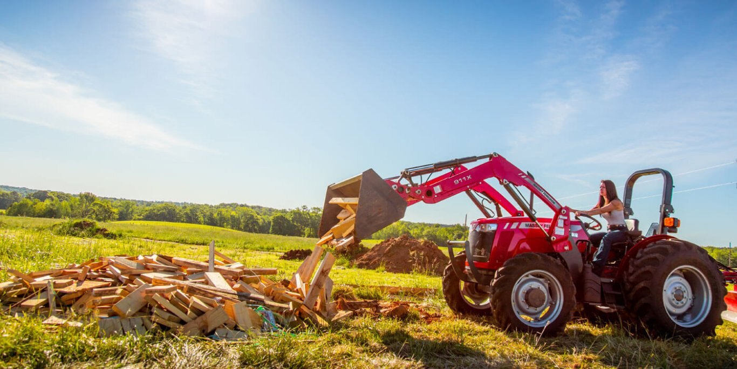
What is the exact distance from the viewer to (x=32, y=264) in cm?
871

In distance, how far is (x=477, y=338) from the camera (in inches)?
218

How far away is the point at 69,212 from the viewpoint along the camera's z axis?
28.4 meters

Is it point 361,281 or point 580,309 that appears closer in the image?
point 580,309

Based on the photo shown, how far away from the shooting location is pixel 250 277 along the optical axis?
292 inches

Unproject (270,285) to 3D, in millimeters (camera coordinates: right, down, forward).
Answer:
(-1395, 1429, 6691)

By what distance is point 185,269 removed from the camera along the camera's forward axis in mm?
7562

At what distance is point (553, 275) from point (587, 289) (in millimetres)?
687

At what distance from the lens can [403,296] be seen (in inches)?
359

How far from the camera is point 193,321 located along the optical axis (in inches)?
198

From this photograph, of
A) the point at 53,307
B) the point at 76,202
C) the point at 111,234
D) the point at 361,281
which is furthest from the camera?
the point at 76,202

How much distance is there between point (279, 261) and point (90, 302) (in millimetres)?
10487

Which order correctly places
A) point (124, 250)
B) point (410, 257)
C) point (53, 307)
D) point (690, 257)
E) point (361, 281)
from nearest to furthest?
1. point (53, 307)
2. point (690, 257)
3. point (361, 281)
4. point (124, 250)
5. point (410, 257)

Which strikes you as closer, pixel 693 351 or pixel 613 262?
pixel 693 351

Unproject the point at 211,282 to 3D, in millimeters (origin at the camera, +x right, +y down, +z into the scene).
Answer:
(-2144, 1331, 6438)

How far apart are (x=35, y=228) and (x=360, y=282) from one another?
12.7 m

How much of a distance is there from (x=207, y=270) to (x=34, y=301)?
8.04 feet

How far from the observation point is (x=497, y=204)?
7340 millimetres

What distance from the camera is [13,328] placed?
389 cm

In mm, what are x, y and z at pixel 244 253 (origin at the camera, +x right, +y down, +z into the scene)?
(-4994, 2785, 19047)

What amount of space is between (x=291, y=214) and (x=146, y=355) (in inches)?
2934

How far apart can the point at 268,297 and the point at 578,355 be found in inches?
153

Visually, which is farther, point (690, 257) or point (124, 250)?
point (124, 250)
